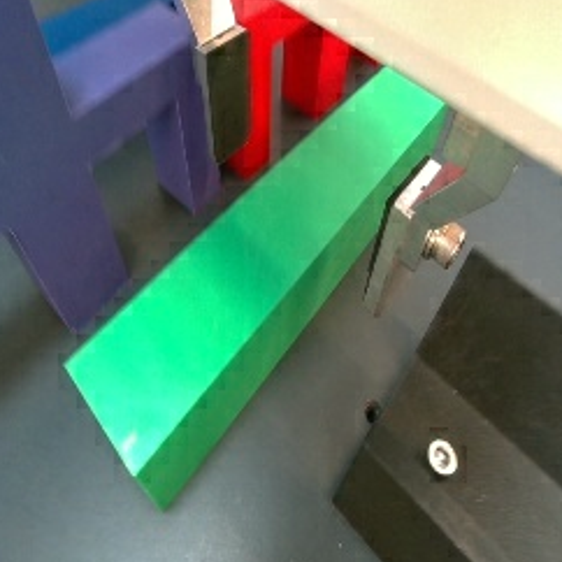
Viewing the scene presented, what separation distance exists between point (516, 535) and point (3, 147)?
188 millimetres

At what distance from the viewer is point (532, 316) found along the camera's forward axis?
0.437 feet

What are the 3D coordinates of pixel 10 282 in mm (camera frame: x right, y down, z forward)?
(-127, 0, 167)

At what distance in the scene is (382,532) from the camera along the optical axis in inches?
4.37

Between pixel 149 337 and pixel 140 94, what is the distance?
0.226 ft

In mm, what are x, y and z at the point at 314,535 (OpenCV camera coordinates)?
(12, 66, 126)

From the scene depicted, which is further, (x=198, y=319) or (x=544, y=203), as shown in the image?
(x=544, y=203)

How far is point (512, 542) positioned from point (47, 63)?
0.612 ft

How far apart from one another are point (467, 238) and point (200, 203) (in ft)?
0.471

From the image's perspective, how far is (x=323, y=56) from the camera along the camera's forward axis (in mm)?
213

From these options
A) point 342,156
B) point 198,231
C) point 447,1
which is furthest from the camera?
point 198,231

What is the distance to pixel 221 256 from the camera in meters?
0.133

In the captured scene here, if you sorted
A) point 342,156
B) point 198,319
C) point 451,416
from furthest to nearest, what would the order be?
point 342,156 > point 451,416 > point 198,319

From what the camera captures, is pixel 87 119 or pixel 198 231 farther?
pixel 198 231

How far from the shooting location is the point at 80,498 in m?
0.127

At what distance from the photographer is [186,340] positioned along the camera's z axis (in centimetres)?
11.7

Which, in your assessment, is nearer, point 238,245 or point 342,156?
point 238,245

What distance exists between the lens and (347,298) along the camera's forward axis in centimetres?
17.4

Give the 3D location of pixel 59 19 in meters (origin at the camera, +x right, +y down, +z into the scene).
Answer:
(-0.129, -0.114, 0.208)

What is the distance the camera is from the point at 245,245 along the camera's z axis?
0.448 ft

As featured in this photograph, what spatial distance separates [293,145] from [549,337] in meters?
0.150

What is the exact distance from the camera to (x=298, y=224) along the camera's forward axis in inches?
5.64
